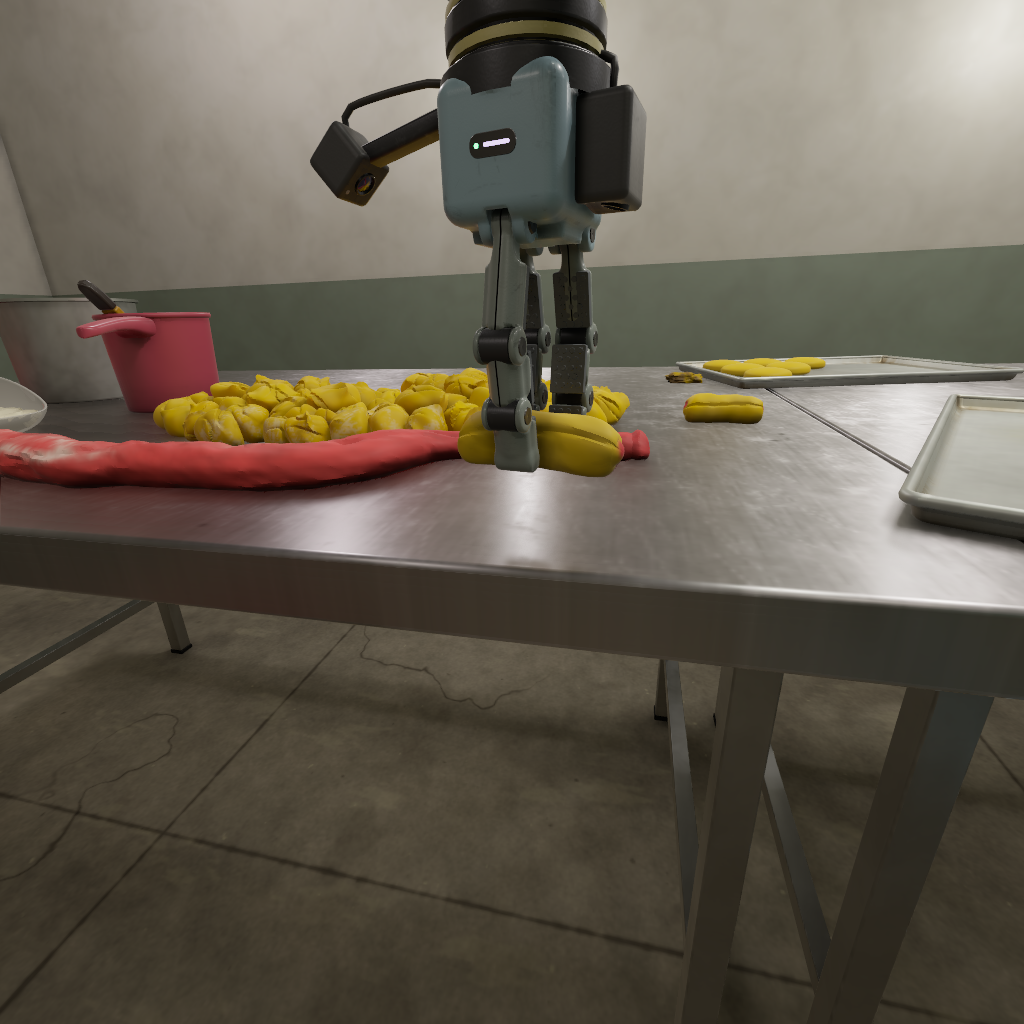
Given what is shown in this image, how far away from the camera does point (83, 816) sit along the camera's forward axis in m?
1.06

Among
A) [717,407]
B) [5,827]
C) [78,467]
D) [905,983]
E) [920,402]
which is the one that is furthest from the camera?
[5,827]

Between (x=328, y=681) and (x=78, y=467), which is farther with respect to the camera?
(x=328, y=681)

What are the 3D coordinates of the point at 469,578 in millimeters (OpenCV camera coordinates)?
(-19, 30, 231)

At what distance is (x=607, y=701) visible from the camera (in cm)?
133.7

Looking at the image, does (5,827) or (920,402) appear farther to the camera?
(5,827)

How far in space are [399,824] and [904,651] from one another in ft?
3.53

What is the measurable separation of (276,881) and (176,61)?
2.56 m

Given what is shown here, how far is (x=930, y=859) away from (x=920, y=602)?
1.368 feet

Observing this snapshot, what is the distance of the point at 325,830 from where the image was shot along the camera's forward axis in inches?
40.13

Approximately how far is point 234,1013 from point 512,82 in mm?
1132

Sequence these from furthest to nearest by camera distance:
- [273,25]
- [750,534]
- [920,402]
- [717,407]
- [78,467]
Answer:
[273,25] > [920,402] > [717,407] > [78,467] > [750,534]

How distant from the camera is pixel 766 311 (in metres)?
1.68

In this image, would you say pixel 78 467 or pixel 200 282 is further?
pixel 200 282

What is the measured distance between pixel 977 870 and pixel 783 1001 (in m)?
0.47

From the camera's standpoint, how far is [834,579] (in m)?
0.21

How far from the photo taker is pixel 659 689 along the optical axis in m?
1.24

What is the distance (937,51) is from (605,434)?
6.539ft

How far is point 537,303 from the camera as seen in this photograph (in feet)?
0.85

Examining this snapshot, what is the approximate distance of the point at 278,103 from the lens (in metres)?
1.79

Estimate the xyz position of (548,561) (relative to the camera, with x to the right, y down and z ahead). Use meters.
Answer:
(0.016, 0.022, 0.230)

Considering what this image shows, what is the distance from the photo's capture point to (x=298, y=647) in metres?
1.60

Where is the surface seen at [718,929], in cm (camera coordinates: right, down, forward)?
(21.2, 42.9, 52.6)
